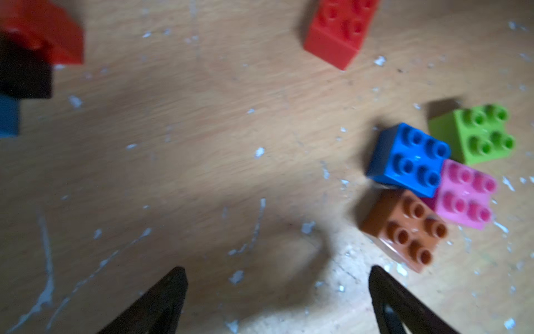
Prompt: If you index the photo as a matrix with rows counted from the top, does the green brick at (477, 138) sit in a later row than the orange brick at (403, 226)? Return JSON.
Response: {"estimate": "no"}

Prompt: Which way should the camera pan to bring the blue brick at (408, 158) to the middle of the frame: right or left? Return JSON.
Response: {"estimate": "right"}

Prompt: Of two statements, 'the green brick at (477, 138) is left of the centre' and 'the green brick at (477, 138) is right of the centre', which is false, the first or the second? Return JSON.
Response: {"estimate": "the first"}

